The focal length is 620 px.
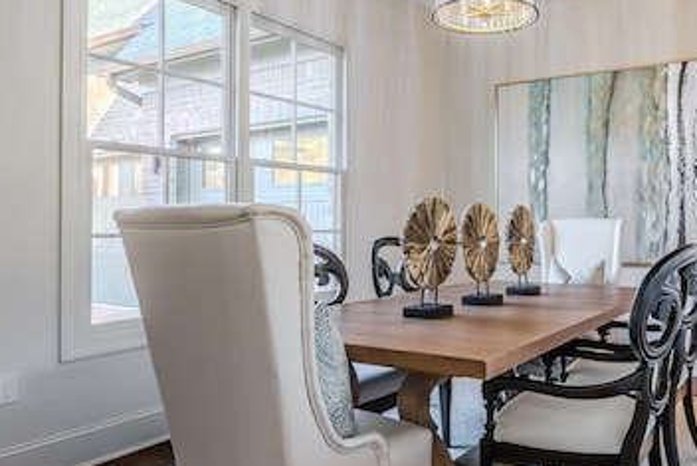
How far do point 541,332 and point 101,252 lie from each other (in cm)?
206

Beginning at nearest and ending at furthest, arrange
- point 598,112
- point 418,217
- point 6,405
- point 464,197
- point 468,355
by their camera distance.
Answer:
point 468,355 < point 418,217 < point 6,405 < point 598,112 < point 464,197

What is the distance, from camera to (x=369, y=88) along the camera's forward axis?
428 cm

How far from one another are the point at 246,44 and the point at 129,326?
1565 mm

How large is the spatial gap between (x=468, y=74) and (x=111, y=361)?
10.9 ft

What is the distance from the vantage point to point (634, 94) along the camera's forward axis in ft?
12.9

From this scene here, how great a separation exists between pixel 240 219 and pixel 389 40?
11.8 feet

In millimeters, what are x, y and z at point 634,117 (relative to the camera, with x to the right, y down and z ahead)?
(1957, -786, 3922)

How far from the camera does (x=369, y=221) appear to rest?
428 centimetres

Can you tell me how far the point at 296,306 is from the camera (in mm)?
1221

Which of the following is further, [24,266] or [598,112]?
[598,112]

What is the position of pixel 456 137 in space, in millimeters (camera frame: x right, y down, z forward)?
(890, -774, 4907)

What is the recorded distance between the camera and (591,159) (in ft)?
13.6

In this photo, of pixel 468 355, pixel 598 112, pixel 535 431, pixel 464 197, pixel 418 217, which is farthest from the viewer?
pixel 464 197

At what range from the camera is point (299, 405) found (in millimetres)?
1259

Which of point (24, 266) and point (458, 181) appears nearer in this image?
point (24, 266)

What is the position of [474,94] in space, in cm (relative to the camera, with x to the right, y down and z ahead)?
(102, -112, 482)

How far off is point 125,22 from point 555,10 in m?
2.95

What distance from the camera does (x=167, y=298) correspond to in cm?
137

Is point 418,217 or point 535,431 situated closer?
point 535,431

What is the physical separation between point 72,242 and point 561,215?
122 inches

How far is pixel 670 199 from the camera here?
148 inches

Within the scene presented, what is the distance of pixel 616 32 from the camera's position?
13.3 feet
